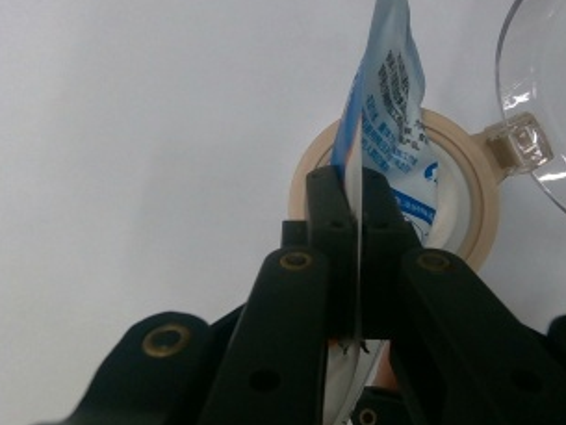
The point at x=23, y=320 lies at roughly 28.0 cm from the camera.
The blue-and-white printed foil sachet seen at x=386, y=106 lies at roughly 11.0 cm from the camera.
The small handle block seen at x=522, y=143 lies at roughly 12.6 cm from the camera.
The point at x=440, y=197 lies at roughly 14.8 cm from the camera.
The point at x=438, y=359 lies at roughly 6.0 cm from the camera.
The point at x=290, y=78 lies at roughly 24.5 cm from the camera.
